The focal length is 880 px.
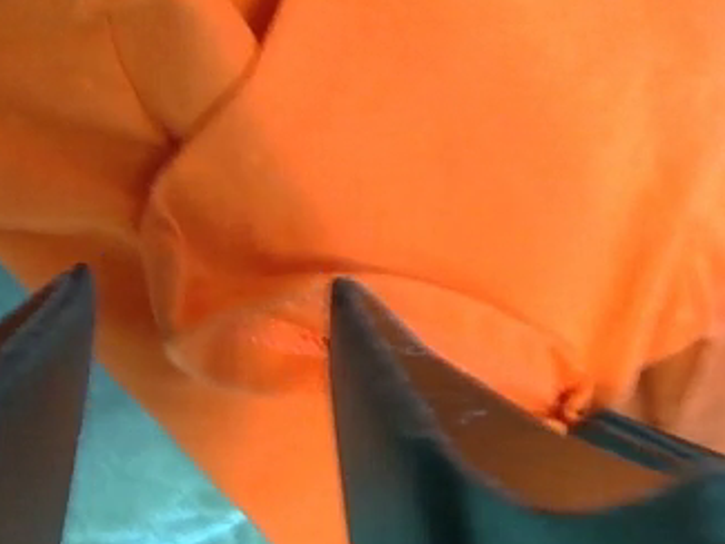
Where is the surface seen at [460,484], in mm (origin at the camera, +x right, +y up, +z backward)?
(7, -16, -68)

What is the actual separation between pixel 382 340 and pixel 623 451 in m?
0.15

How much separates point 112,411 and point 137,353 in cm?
2.3

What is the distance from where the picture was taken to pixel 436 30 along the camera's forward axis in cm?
19.1

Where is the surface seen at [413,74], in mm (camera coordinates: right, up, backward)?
(11, 44, -193)

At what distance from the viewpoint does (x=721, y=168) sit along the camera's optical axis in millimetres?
263

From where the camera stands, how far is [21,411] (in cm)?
10.0

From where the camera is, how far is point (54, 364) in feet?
0.38

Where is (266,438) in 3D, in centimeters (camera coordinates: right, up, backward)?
(-2.6, -4.3, -23.2)

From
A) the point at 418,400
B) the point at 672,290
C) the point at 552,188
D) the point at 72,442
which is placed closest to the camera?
the point at 418,400

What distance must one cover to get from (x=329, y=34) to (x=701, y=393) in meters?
0.18

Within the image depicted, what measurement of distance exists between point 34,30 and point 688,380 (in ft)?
0.74

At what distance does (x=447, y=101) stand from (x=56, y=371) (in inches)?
4.56

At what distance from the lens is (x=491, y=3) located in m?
0.20

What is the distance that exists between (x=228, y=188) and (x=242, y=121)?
14mm

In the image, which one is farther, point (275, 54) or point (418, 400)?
point (275, 54)

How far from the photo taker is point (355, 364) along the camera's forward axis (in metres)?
0.12

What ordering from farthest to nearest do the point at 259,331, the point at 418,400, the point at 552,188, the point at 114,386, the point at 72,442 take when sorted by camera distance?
the point at 552,188 → the point at 114,386 → the point at 259,331 → the point at 72,442 → the point at 418,400

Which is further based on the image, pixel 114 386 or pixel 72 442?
pixel 114 386

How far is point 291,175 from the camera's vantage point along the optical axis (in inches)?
7.12

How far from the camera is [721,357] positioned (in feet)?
0.95

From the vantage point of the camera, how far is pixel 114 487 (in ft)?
0.72

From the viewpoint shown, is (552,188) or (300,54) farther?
(552,188)
